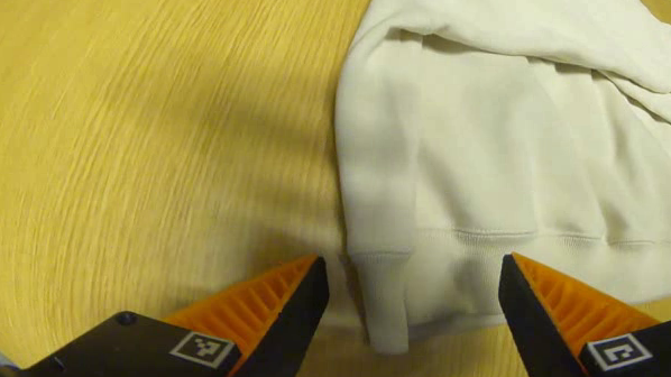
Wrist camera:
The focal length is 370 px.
Okay, the spot at (213, 83) versus the spot at (577, 334): which one's closer to the camera?
Answer:
The spot at (577, 334).
Distance of the spot at (221, 309) from the lens, in meters?
Answer:
0.112 meters.
Quick sanity check: the spot at (538, 367) more than 0.05 meters out from the camera? (yes/no)
Answer:
Yes.
